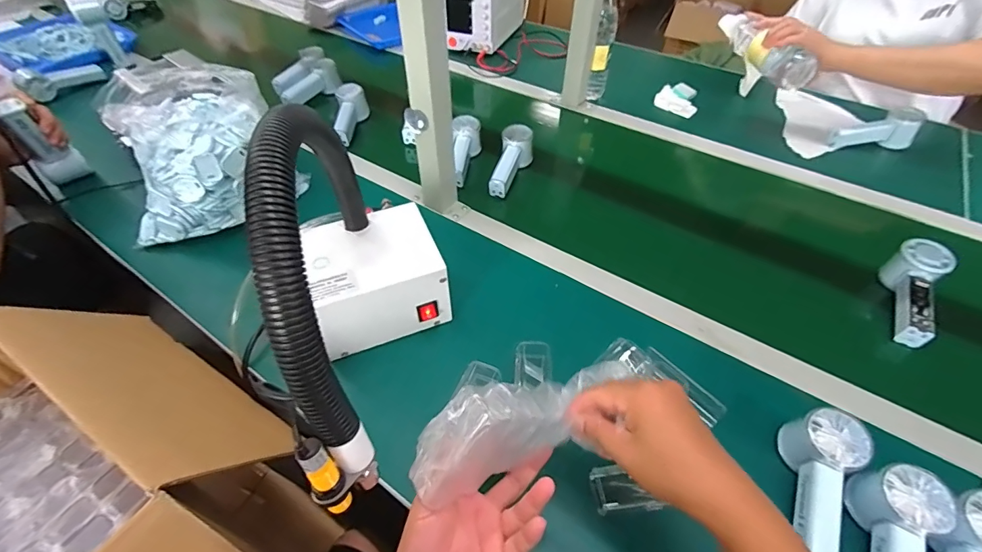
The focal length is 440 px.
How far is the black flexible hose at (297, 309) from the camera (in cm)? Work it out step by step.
Edge pixels: (304, 105), (312, 498)
Physical size ≈ 31.5 cm
Size in the image = √((312 − 304)² + (498 − 105)²) = 393 px
Distance from the camera = focal length × physical size / size in the image = 440 × 31.5 / 393 = 35.3 cm
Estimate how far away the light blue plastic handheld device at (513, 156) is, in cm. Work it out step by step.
Edge pixels: (522, 124), (503, 198)
Physical size ≈ 13.4 cm
Size in the image = √((522 − 503)² + (198 − 124)²) = 76 px
Distance from the camera = focal length × physical size / size in the image = 440 × 13.4 / 76 = 77.6 cm
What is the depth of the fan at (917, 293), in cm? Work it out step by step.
Edge pixels: (927, 239), (896, 342)
Physical size ≈ 14.0 cm
Size in the image = √((927 − 896)² + (342 − 239)²) = 108 px
Distance from the camera = focal length × physical size / size in the image = 440 × 14.0 / 108 = 57.0 cm
